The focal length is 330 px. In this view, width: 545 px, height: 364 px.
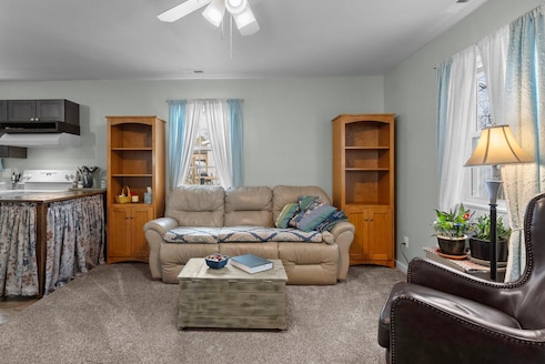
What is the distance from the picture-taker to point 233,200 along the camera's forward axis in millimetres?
4258

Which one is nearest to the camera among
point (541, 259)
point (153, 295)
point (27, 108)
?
point (541, 259)

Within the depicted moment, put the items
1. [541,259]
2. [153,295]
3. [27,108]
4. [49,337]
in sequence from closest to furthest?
[541,259]
[49,337]
[153,295]
[27,108]

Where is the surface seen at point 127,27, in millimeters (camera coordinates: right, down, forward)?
(-1338, -1423, 2832)

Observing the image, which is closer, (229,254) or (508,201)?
(508,201)

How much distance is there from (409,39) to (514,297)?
259 centimetres

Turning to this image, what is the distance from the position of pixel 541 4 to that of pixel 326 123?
2688mm

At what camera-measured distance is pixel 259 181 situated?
4.68 meters

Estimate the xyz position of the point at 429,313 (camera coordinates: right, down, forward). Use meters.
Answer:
(0.66, 0.56, 1.48)

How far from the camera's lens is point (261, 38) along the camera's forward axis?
3233mm

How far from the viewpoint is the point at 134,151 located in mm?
4492

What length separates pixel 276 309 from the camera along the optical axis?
2451 millimetres

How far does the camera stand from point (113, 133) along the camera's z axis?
417cm

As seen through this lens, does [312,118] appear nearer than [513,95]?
No

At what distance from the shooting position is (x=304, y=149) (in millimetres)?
4697

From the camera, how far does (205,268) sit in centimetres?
262

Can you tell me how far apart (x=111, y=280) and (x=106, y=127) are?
228 centimetres

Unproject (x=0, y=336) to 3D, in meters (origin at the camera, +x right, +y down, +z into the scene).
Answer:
(-1.96, 1.12, 2.19)

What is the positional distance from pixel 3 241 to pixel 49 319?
987mm

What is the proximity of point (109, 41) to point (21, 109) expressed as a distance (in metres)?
2.01

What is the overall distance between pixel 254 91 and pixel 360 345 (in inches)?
134

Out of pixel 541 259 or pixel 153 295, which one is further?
pixel 153 295

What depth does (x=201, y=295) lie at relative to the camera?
242cm
